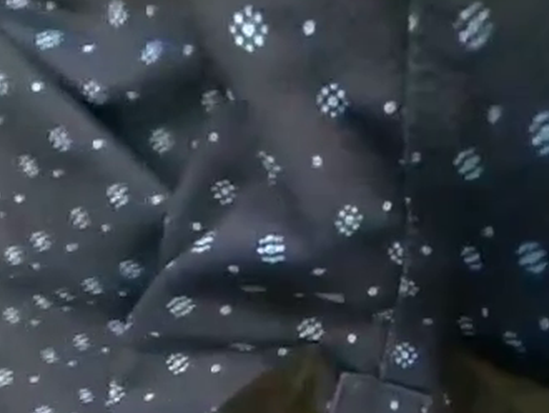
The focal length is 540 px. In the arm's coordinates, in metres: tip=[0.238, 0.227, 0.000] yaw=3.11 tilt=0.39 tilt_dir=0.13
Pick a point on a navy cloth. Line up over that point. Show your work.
Navy cloth: at (168, 174)
Where the gripper would land: (394, 363)
Gap right in the picture ~ -0.054 m
Gap up in the picture ~ 0.033 m
Picture right, in the arm's axes = (cos(yaw), sin(yaw)) = (cos(3.11), sin(3.11)) = (-1.000, 0.032)
Picture up, in the arm's axes = (-sin(yaw), cos(yaw)) = (-0.032, -1.000)
Move = gap right * picture right + gap up * picture up = -0.054 * (-1.000, 0.032) + 0.033 * (-0.032, -1.000) = (0.053, -0.035) m
Goal = tip + move = (0.238, 0.227) + (0.053, -0.035) = (0.291, 0.192) m
Distance to move = sqrt(0.053**2 + (-0.035)**2) = 0.064 m
Already lined up (within 0.02 m)? 0.064 >= 0.02, so no
